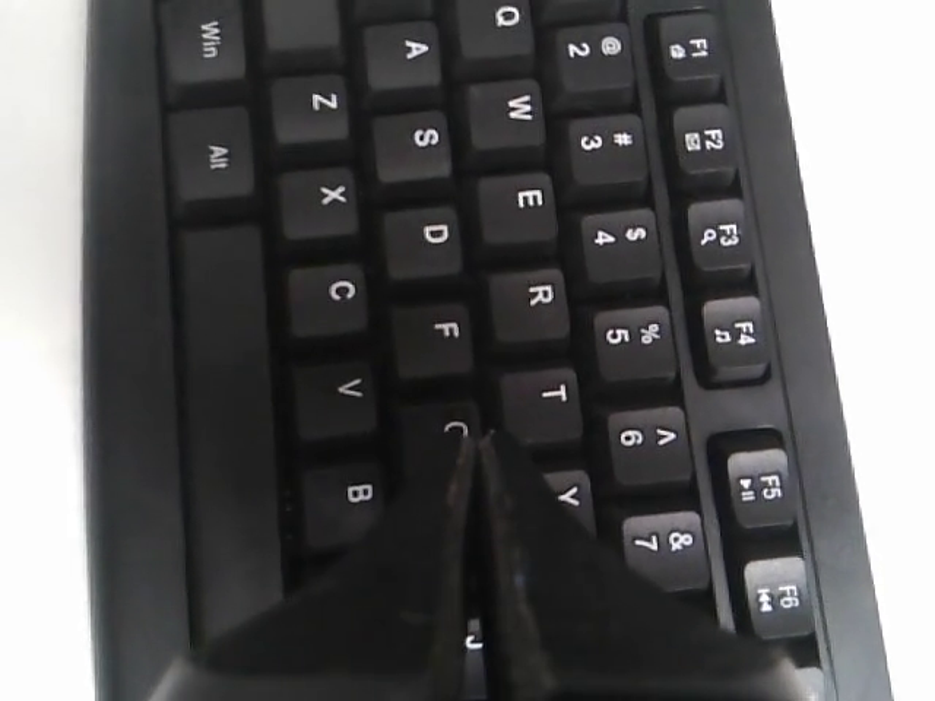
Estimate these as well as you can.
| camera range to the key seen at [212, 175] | 13.7cm. |
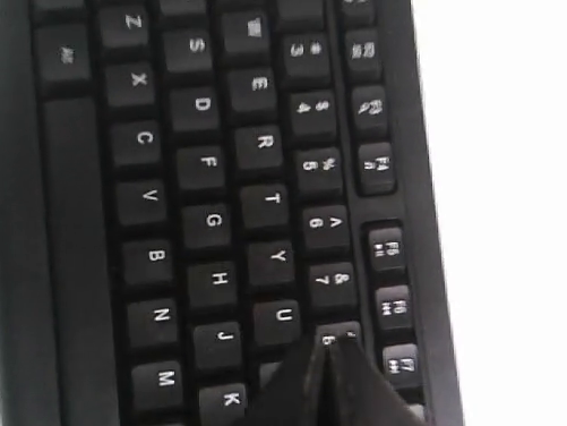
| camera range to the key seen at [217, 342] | 17.0cm. |
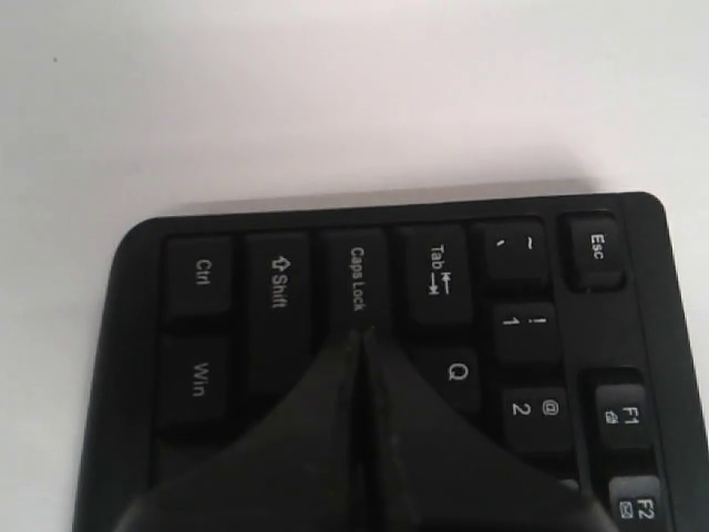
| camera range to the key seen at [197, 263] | 13.1cm. |
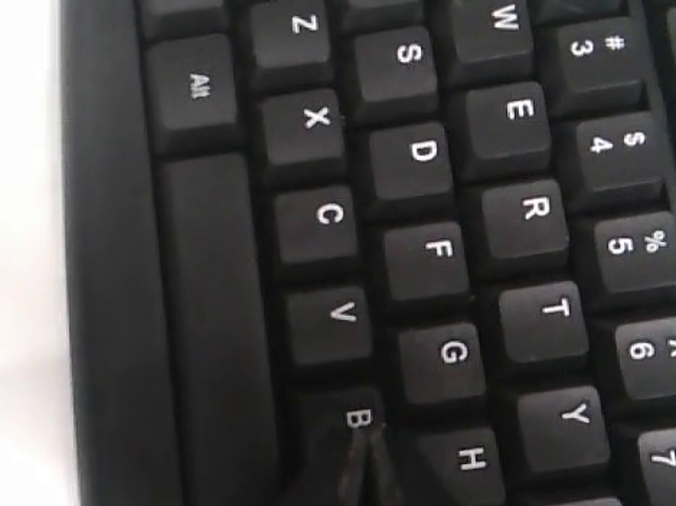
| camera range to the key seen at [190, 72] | 13.4cm. |
